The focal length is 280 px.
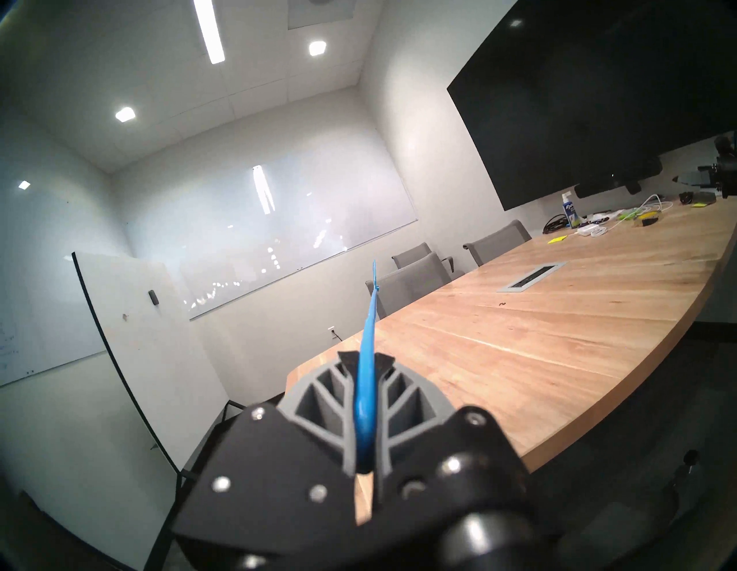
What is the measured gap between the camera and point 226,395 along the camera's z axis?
259.8 cm

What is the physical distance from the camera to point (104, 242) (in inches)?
84.05

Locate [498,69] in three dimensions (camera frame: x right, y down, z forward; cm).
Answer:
(73.7, -119.2, 137.2)

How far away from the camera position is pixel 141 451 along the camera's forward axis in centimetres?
149.4

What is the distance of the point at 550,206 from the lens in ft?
5.424

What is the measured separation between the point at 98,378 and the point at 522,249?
262.2cm

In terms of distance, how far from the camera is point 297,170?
9.805 ft

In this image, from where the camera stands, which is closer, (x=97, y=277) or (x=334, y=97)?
(x=97, y=277)

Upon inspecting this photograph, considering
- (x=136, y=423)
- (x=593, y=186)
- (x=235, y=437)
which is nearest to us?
(x=235, y=437)

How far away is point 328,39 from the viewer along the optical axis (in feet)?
7.411

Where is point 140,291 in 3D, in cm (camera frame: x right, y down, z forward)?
(-170.9, 6.5, 191.7)

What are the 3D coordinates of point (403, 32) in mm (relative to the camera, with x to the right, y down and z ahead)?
(306, -2079, 2022)

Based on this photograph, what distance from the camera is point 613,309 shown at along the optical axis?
488 millimetres

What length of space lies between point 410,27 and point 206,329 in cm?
330.7

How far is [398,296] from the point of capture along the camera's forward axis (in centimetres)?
158.6

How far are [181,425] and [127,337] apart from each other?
0.690m

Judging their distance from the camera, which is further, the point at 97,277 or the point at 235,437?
the point at 97,277

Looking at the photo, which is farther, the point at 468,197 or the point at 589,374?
the point at 468,197

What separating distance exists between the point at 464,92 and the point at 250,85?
2.020 meters

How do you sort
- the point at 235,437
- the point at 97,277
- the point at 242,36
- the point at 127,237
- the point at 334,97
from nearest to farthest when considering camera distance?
the point at 235,437, the point at 97,277, the point at 242,36, the point at 127,237, the point at 334,97

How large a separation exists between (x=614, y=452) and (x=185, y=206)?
3.685m

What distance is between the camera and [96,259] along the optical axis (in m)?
1.502

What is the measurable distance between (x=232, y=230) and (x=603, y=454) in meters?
3.251
